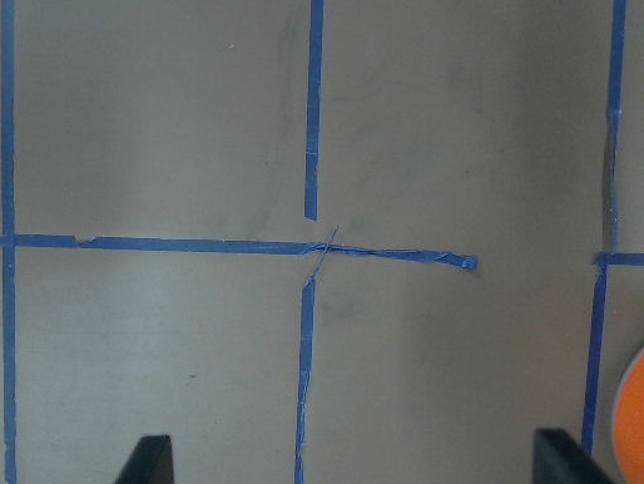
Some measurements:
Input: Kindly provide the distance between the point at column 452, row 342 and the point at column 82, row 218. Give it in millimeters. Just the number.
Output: 320
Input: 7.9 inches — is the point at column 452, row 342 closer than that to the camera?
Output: no
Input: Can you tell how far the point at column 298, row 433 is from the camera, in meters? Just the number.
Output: 0.489
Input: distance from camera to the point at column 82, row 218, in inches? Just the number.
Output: 18.3
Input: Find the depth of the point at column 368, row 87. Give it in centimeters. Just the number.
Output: 46.2
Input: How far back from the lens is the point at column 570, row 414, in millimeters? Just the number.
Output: 493
